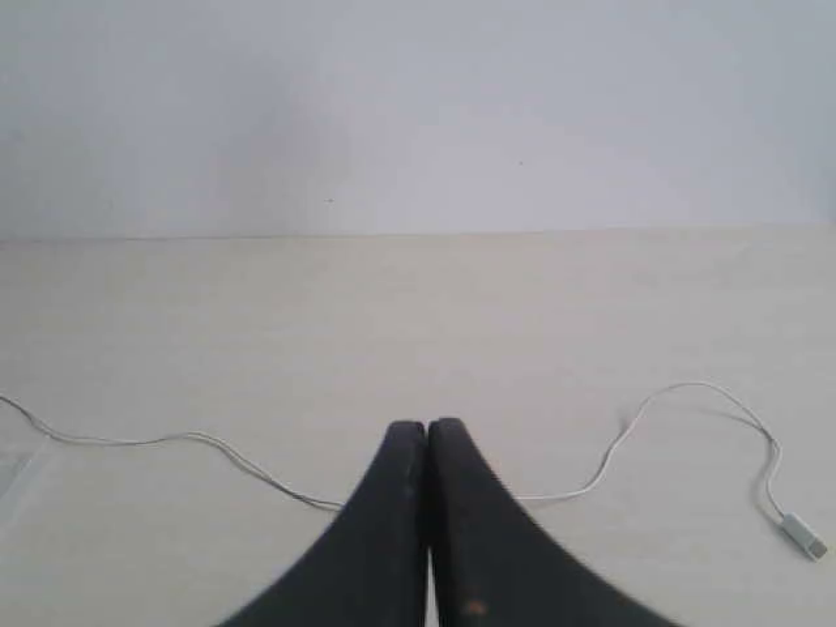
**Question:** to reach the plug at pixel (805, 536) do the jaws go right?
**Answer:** yes

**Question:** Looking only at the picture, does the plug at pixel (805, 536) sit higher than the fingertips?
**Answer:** no

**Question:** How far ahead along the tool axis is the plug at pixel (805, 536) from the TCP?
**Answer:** 17.5cm

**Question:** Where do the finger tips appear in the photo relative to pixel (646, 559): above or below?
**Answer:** above

